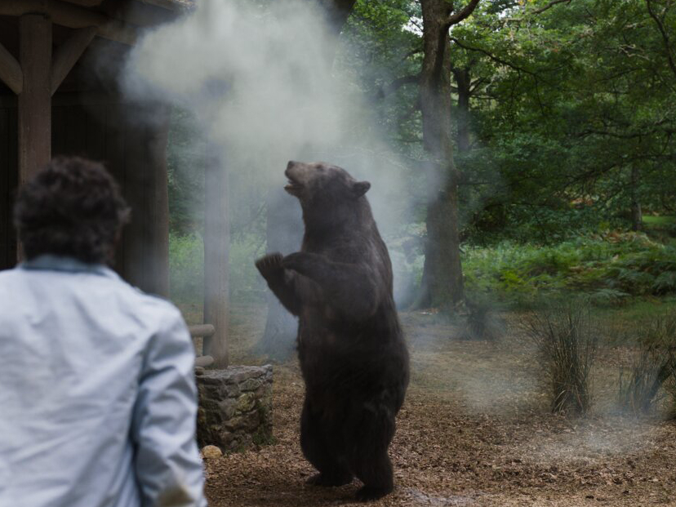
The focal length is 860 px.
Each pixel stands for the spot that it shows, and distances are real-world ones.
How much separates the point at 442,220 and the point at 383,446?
8203mm

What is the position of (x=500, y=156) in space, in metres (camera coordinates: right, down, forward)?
(2.95, -1.76, 15.39)

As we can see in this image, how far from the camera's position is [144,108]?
25.8 ft

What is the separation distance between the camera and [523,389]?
8.91 metres

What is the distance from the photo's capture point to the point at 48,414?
1790mm

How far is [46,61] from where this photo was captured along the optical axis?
5678 millimetres

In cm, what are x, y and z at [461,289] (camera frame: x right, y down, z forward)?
(196, 57, 1350)

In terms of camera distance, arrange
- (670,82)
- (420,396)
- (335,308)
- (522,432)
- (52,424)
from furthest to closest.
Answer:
(670,82) → (420,396) → (522,432) → (335,308) → (52,424)

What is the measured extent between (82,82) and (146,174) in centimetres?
126

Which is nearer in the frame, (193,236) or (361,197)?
(361,197)

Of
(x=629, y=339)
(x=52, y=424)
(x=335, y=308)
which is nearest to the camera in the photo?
(x=52, y=424)

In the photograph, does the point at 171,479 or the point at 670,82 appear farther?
the point at 670,82

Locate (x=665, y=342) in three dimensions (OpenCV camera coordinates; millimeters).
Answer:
(3063, 832, 7911)

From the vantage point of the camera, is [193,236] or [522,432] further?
[193,236]

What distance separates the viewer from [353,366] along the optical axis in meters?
5.19

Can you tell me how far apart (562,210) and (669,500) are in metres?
12.1

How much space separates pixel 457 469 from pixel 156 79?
3.97 m

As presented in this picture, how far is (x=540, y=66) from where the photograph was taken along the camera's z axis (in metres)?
14.3

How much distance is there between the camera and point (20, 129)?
18.2ft

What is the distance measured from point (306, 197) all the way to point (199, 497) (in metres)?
3.31

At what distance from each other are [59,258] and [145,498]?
57cm

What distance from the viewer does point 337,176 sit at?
513 centimetres

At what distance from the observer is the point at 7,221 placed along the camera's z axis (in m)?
9.04
